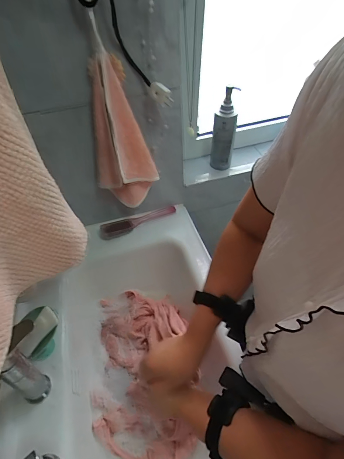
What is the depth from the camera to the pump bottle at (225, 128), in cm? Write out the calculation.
Edge pixels: (229, 85), (219, 170)
Real span across the view: about 24.3 cm
Apparent span = sqrt((229 - 219)^2 + (170 - 85)^2) = 86 px
Focal length: about 280 px
Distance from the camera = focal length * real span / apparent span = 280 * 24.3 / 86 = 79.1 cm
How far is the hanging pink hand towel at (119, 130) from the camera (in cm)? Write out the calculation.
Edge pixels: (90, 59), (139, 205)
Real span across the view: about 35.0 cm
Apparent span = sqrt((139 - 90)^2 + (205 - 59)^2) = 154 px
Distance from the camera = focal length * real span / apparent span = 280 * 35.0 / 154 = 63.6 cm
